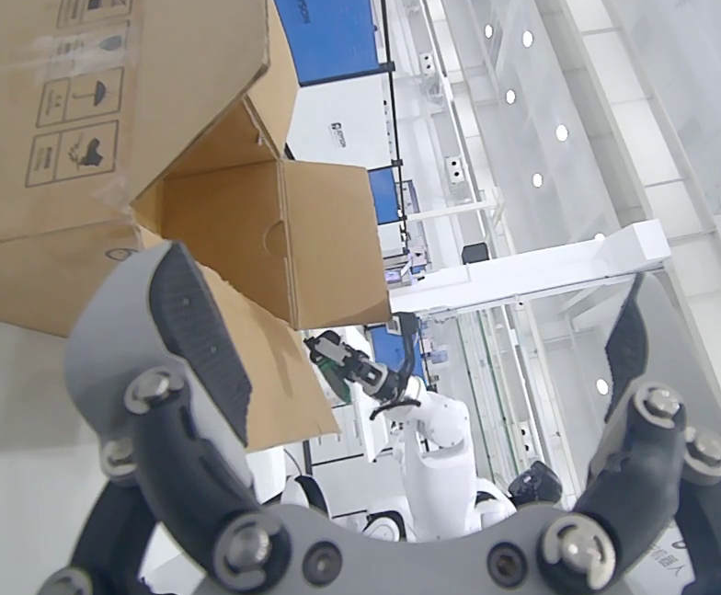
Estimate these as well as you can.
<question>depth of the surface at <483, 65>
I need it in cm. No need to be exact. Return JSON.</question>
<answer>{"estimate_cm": 652}</answer>
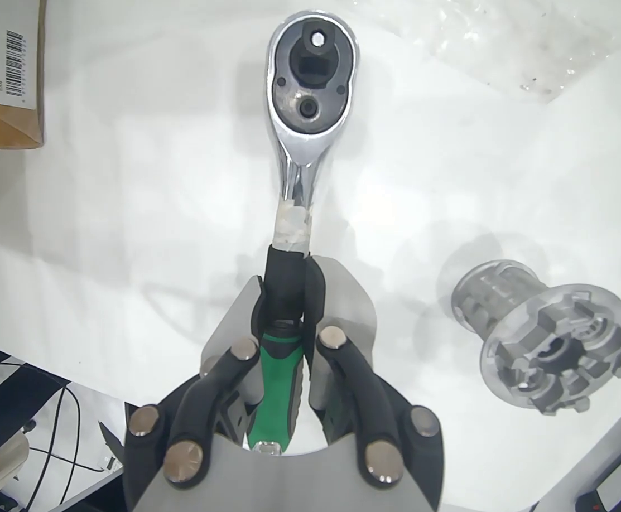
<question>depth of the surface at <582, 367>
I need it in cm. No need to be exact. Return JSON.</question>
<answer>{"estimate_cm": 10}</answer>
